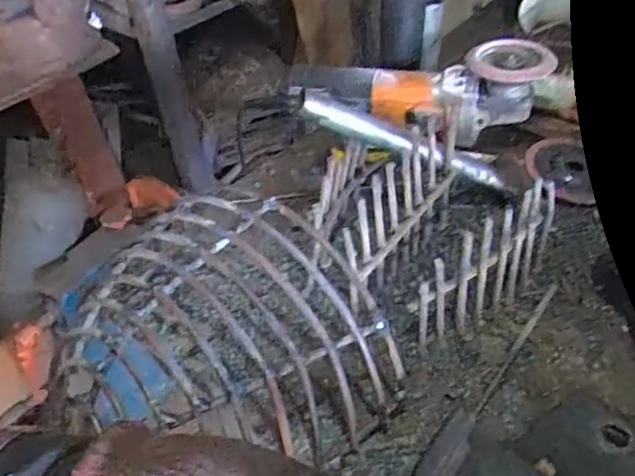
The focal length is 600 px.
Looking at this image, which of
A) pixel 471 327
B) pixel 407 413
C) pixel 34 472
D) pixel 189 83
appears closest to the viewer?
pixel 34 472

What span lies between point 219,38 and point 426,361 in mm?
1132

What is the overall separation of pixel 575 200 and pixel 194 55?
3.602ft

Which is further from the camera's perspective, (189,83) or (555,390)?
(189,83)

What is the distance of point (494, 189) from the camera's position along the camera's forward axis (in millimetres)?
549

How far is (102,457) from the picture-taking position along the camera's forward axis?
9.75 inches

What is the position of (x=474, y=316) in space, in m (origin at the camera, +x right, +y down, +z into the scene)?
(0.123, 0.061, 0.470)

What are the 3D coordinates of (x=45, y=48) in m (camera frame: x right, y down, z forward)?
(-0.513, -0.358, 1.137)

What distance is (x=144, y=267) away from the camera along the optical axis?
0.39 m

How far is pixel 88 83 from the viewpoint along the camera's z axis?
1.48 metres

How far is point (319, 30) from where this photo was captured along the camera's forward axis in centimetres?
120.2

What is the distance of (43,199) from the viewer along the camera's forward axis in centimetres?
127.6

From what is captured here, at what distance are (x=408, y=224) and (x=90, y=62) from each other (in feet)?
3.05

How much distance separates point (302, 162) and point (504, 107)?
0.686ft

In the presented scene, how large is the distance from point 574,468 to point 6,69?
1.18 metres

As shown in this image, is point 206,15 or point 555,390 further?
point 206,15

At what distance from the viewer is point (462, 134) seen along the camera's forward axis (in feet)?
2.00

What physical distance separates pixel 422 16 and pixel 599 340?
39.2cm

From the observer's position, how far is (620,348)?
450 millimetres

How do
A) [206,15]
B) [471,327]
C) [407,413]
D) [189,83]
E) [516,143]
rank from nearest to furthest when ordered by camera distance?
[407,413]
[471,327]
[516,143]
[206,15]
[189,83]

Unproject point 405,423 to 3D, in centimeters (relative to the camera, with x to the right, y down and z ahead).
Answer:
(6.0, 12.6, 40.9)

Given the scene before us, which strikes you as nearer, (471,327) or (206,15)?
(471,327)

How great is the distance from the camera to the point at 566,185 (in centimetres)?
56.8
